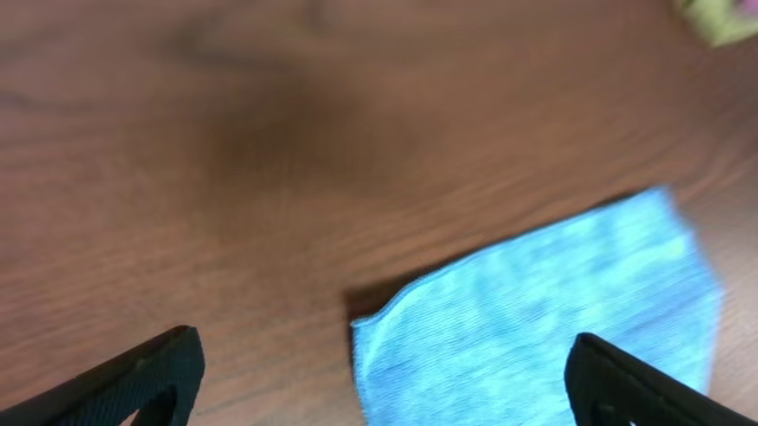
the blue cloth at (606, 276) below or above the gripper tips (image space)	above
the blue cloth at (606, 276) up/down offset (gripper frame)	down 10.1 centimetres
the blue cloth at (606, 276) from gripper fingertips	26.5 centimetres
